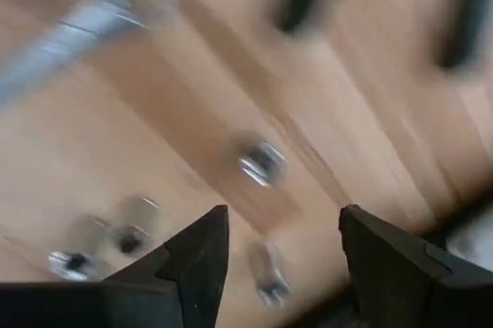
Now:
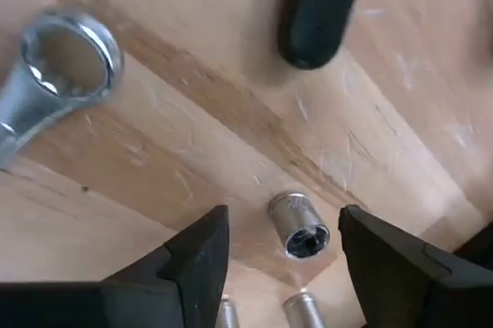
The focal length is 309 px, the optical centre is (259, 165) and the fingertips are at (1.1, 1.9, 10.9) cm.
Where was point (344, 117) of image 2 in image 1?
[319, 88]
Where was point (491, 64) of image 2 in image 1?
[433, 69]
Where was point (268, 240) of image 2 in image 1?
[243, 177]
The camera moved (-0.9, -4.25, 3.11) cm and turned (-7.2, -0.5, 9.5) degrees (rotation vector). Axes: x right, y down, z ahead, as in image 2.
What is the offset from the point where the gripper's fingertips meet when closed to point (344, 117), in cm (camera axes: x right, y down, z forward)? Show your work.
In image 1: (319, 88)
Lens distortion: small
With the camera's turn undone = (319, 88) rotated by (7.2, 0.5, -9.5) degrees = (307, 36)
Disparity in y = 36 - 117 = -81 px
Pixels from centre = 36 - 165 = -129 px
Depth = (focal length * move down - pixels from centre * move ahead) / disparity = (309 * (-4.25) - (-129) * 3.11) / (-81) = (-1313.25 - (-401.19)) / (-81) = -912.06 / (-81) = 11.3 cm
Right of the camera = (x - centre x) * depth / focal length = (344 - 259) * 11.3 / 309 = 3.1 cm
Down from the camera = (y - centre y) * depth / focal length = (117 - 165) * 11.3 / 309 = -1.8 cm
From the fingertips = (right, down, depth) - fingertips = (3.1, -1.8, 11.3) - (1.1, 1.9, 10.9) = (2.0, -3.7, 0.4) cm
Between the fingers? no
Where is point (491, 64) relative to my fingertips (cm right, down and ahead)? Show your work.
In image 1: (433, 69)
Lens distortion: small
With the camera's turn undone = (433, 69) rotated by (7.2, 0.5, -9.5) degrees = (424, -6)
Disparity in y = -6 - 64 = -70 px
Pixels from centre = -6 - 165 = -171 px
Depth = (focal length * move down - pixels from centre * move ahead) / disparity = (309 * (-4.25) - (-171) * 3.11) / (-70) = (-1313.25 - (-531.81)) / (-70) = -781.44 / (-70) = 11.2 cm
Right of the camera: about 8.6 cm
Down from the camera: about -3.7 cm
From the fingertips = (right, down, depth) - fingertips = (8.6, -3.7, 11.2) - (1.1, 1.9, 10.9) = (7.5, -5.6, 0.3) cm
Between the fingers? no
